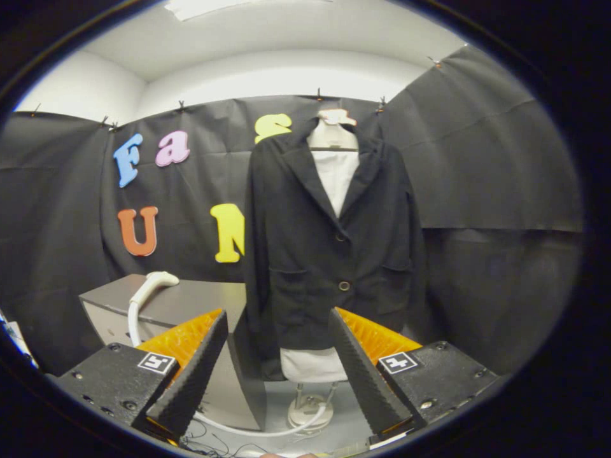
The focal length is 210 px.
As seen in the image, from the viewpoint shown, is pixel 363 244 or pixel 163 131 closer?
pixel 363 244

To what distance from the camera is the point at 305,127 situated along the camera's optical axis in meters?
0.47

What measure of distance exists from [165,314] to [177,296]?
5.08 inches

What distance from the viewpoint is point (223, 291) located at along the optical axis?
565mm

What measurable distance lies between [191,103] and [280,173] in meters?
0.94

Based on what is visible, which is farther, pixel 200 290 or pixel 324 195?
pixel 200 290

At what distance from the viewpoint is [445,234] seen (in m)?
0.62

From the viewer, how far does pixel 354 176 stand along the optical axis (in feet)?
1.51

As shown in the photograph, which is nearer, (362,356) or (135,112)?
(362,356)

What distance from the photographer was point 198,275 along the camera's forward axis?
0.90 metres

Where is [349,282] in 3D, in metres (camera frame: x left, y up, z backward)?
(-0.100, -0.136, -0.442)

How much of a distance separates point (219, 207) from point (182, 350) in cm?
90.6

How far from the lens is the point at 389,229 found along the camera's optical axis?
463mm

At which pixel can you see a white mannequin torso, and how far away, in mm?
[335,172], 473 mm

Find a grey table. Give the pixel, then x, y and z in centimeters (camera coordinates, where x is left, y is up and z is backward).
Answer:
(200, 298), at (29.2, -22.6, -49.1)

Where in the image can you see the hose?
(272, 434)

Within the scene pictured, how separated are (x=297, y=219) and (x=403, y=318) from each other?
0.41 m

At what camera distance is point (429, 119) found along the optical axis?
0.59m

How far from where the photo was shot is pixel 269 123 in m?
0.89

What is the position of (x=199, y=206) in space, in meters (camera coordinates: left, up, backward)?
(0.496, 0.126, -0.871)

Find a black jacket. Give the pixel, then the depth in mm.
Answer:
(331, 248), 447 mm
